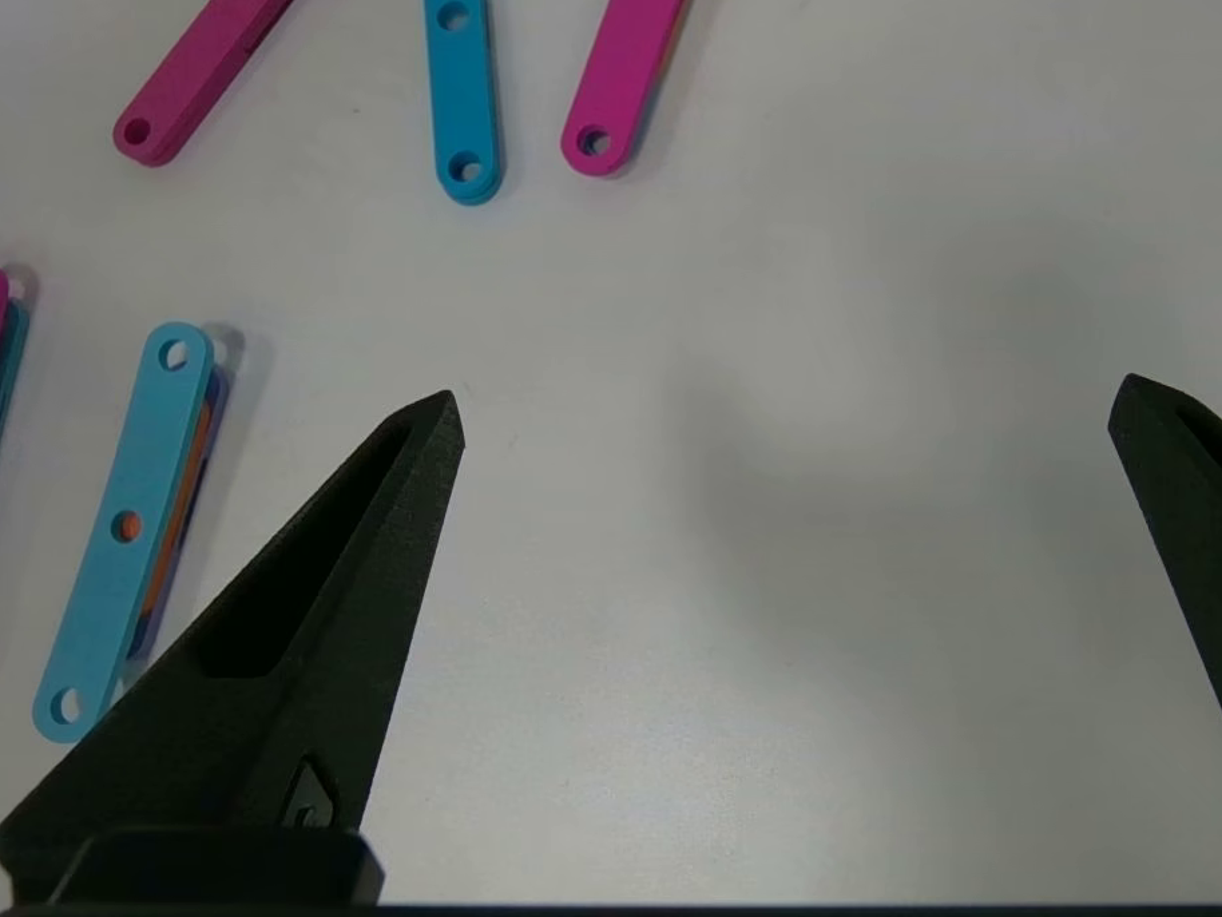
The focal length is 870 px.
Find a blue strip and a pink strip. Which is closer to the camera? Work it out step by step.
Blue strip: pixel (99, 624), depth: about 23.7 cm
Pink strip: pixel (206, 59), depth: about 26.7 cm
Comparison: 23.7 < 26.7
Closer: blue strip
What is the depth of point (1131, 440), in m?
0.117
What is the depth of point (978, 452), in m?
0.228
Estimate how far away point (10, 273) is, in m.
0.274
